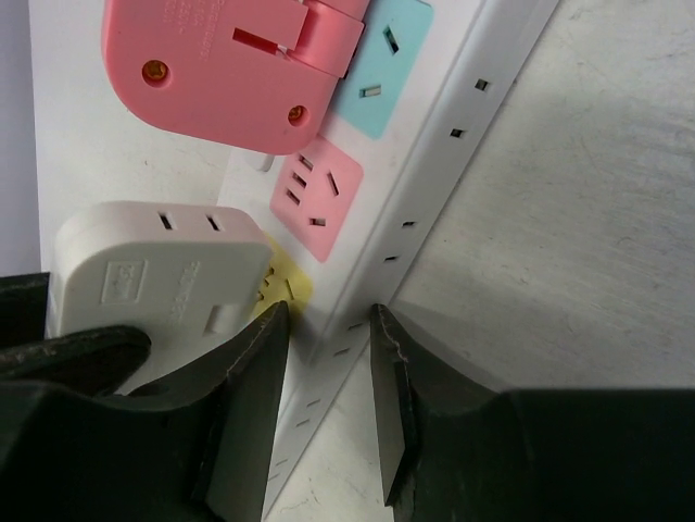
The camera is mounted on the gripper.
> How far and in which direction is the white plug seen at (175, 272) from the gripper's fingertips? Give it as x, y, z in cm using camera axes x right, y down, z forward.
(-3.9, -1.5, -3.9)
